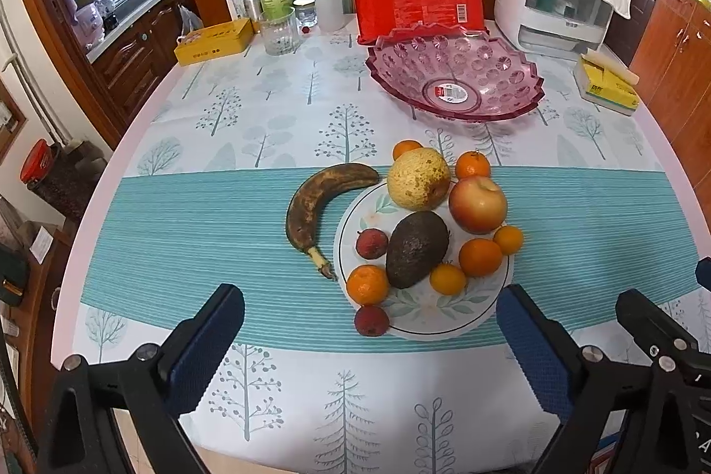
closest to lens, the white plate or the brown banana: white plate
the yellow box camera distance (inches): 22.5
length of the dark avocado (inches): 3.1
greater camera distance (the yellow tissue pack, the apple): yellow tissue pack
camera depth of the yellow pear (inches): 12.4
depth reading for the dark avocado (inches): 11.4
